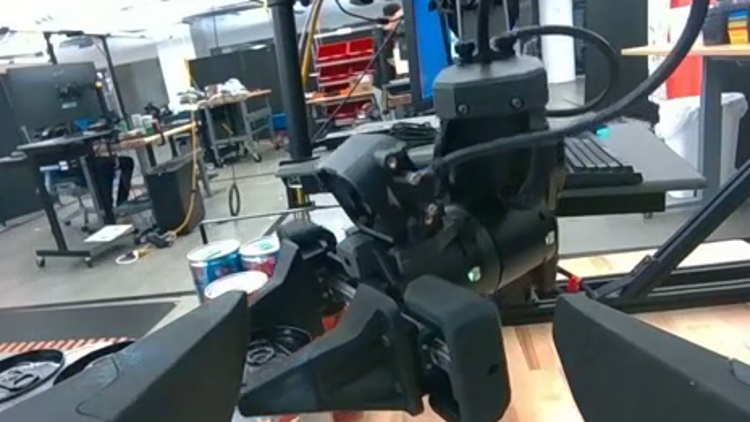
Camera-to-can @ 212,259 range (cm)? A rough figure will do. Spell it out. Fifty centimetres
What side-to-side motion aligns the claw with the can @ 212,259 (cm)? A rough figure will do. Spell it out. Left fifteen centimetres
